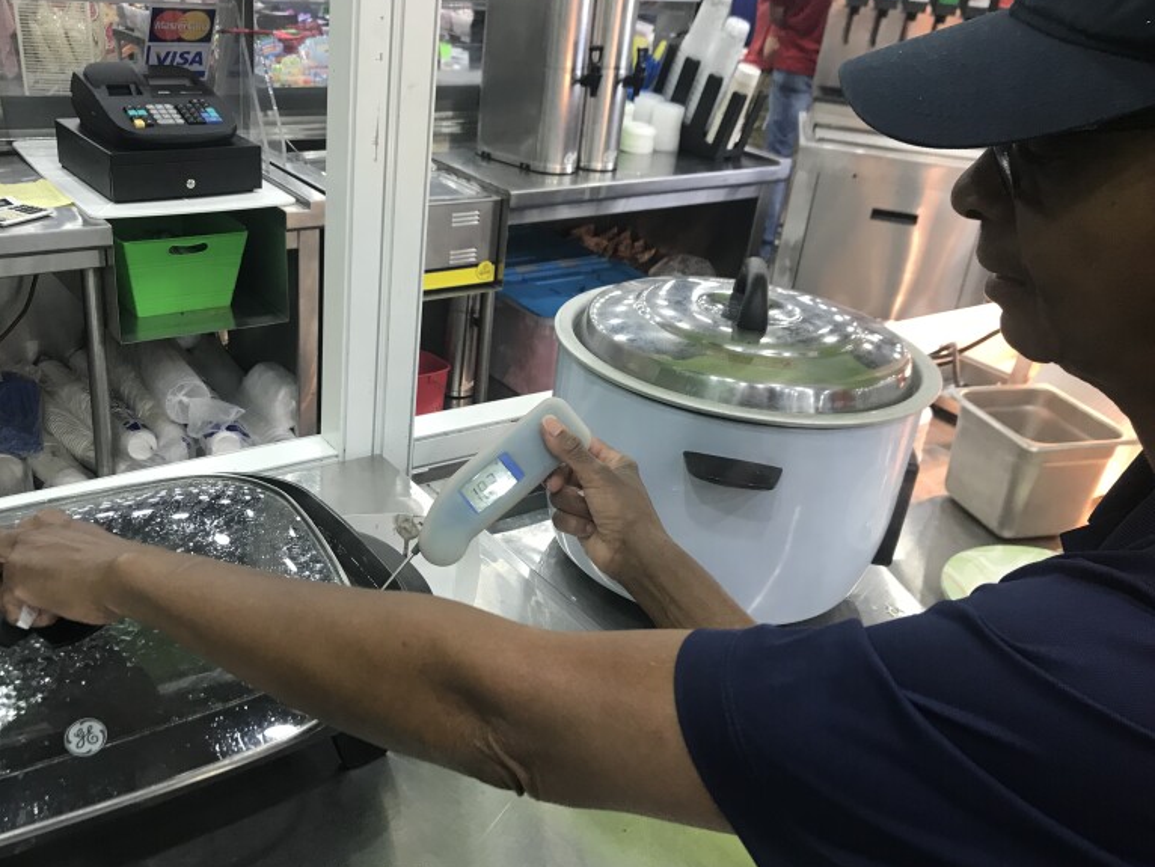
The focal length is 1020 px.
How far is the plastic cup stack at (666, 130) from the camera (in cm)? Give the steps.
Endpoints: (670, 101), (661, 152)
True size ≈ 15.6 cm
Apparent size = √((670 - 661)² + (152 - 101)²) = 52 px
Depth = focal length × true size / apparent size = 1020 × 15.6 / 52 = 306.0 cm
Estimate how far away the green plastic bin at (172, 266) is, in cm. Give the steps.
Endpoints: (114, 262), (242, 262)
True size ≈ 27.5 cm
Apparent size = 242 - 114 = 128 px
Depth = focal length × true size / apparent size = 1020 × 27.5 / 128 = 219.1 cm
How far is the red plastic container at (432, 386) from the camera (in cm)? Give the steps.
Endpoints: (427, 351), (421, 415)
True size ≈ 16.4 cm
Apparent size = √((427 - 421)² + (415 - 351)²) = 64 px
Depth = focal length × true size / apparent size = 1020 × 16.4 / 64 = 261.4 cm
